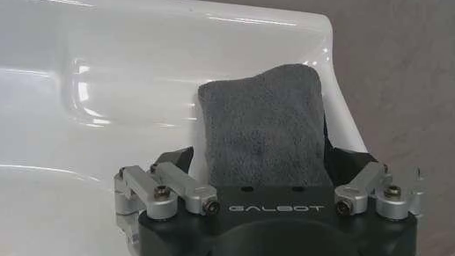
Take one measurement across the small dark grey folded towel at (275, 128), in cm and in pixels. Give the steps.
Real span ≈ 8.4 cm
Opposite edges: (204, 136), (324, 124)
Apparent span = √((324 − 204)² + (136 − 124)²) = 121 px
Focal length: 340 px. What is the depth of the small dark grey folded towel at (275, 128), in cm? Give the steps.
Depth = focal length × real span ÷ apparent span = 340 × 8.4 ÷ 121 = 23.6 cm
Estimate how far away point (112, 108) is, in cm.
27.3
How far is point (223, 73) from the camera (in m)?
0.296
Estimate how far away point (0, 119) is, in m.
0.251
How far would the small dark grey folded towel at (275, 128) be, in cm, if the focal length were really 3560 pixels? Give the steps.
Depth = focal length × real span ÷ apparent span = 3560 × 8.4 ÷ 121 = 247.1 cm
